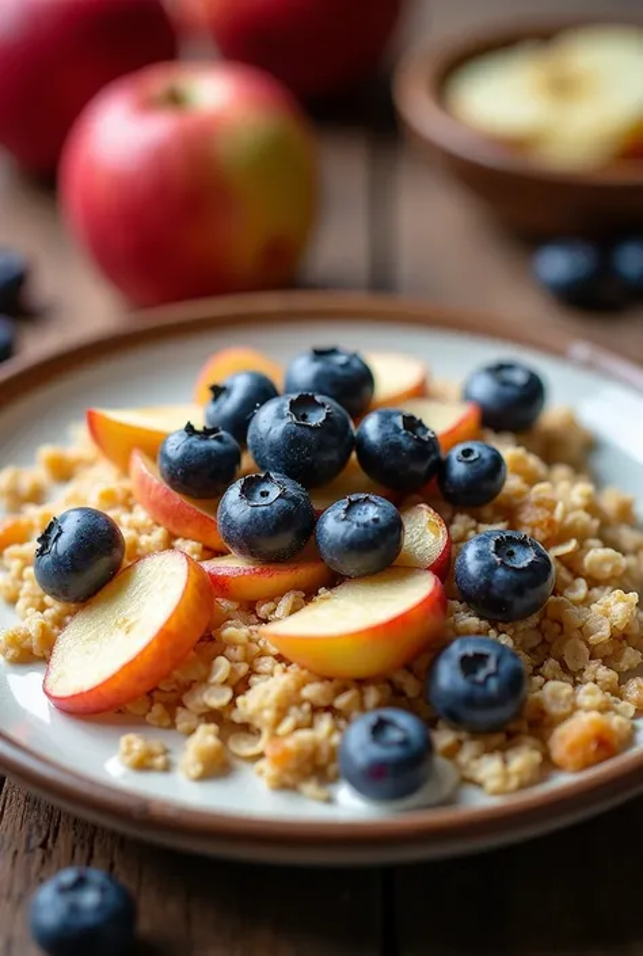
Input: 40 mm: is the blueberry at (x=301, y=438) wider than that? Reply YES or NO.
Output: NO
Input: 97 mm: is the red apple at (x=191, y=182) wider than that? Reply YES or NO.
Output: NO
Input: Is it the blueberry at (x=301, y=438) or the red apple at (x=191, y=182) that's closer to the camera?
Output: the blueberry
